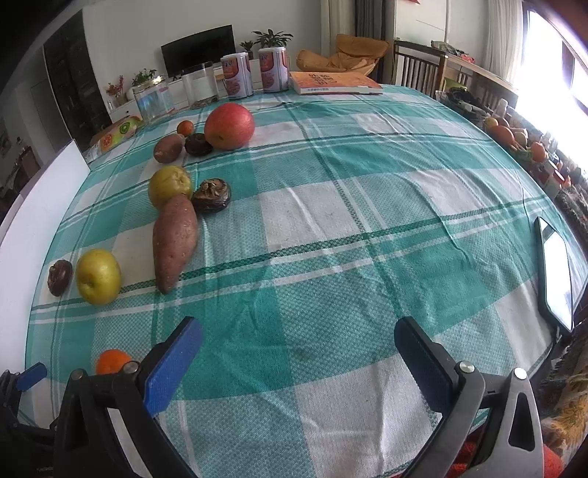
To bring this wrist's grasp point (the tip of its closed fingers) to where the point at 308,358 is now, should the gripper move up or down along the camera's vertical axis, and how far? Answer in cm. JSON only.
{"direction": "down", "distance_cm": 2.8}

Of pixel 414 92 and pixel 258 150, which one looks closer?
pixel 258 150

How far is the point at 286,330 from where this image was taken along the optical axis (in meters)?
0.140

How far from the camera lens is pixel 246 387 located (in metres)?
0.119

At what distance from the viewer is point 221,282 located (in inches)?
6.35

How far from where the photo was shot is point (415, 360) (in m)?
0.082

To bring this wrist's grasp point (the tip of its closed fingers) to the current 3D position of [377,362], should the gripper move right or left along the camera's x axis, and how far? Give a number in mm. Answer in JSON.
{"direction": "right", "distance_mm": 49}

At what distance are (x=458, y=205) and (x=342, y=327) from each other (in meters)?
0.189

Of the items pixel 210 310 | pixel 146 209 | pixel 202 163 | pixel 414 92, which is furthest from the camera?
pixel 414 92

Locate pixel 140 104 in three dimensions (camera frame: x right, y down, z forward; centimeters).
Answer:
(-38.7, -36.6, 36.5)

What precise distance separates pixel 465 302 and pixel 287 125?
32.7 centimetres

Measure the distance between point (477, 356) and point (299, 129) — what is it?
34.2cm

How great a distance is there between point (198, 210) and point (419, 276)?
0.197m

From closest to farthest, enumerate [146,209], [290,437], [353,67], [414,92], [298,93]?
[290,437] → [146,209] → [298,93] → [414,92] → [353,67]

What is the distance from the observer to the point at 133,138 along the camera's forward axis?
0.392m

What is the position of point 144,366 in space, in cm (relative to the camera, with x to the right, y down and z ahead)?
(-5.7, 4.3, 6.3)

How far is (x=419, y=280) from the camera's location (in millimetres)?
153

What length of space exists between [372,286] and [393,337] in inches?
1.55

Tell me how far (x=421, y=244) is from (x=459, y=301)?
5.9cm

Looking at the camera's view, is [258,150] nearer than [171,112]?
Yes

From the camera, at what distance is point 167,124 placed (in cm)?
39.9

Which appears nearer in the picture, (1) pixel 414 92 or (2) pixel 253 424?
(2) pixel 253 424

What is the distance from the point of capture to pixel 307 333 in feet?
0.453

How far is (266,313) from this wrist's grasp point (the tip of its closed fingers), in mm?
28

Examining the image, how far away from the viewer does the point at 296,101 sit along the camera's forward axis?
1.272ft

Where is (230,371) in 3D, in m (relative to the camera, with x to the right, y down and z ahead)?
(-0.042, 0.075, 0.125)

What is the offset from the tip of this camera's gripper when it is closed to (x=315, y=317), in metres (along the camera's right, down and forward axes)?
(0.010, 0.005, 0.015)
